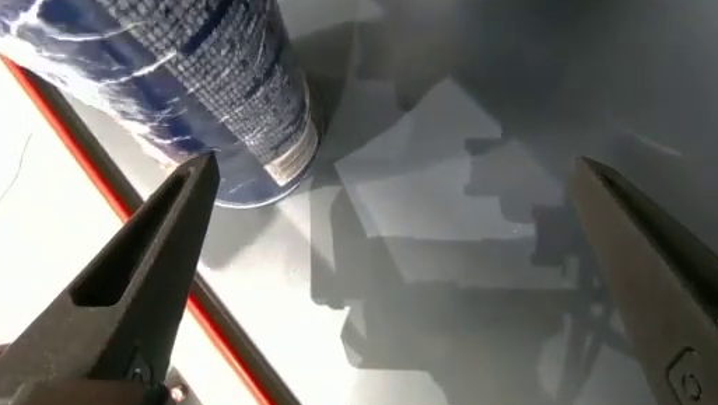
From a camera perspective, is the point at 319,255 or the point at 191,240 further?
the point at 319,255

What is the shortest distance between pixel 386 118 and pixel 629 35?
4.74 inches

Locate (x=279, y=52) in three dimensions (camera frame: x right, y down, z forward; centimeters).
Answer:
(-2.2, -4.1, 12.4)

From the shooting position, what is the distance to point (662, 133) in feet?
0.661

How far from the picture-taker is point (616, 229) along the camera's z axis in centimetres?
10.3

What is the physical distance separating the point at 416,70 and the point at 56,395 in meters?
0.186

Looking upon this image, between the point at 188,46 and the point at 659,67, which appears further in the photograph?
the point at 659,67

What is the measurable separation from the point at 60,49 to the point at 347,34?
0.511 feet

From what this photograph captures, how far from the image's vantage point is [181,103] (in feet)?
0.347

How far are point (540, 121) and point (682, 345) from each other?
0.141 m

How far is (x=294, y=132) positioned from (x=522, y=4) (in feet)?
0.441

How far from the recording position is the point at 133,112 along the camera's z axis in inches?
4.16

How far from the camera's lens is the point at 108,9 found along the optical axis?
7.3cm

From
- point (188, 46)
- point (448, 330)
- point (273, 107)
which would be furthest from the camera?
point (448, 330)

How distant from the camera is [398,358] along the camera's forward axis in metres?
0.192

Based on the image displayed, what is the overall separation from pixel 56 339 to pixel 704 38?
10.45 inches

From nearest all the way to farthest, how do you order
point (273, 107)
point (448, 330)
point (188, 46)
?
point (188, 46)
point (273, 107)
point (448, 330)

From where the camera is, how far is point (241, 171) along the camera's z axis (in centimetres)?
15.8

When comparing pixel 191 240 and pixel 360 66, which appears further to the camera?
pixel 360 66

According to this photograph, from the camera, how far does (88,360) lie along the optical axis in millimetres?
68

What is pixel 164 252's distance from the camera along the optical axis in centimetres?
9.2

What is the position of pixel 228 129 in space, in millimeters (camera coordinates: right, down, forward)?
(-36, -20, 128)

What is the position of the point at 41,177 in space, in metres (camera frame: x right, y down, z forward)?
(-0.151, -0.012, 0.219)
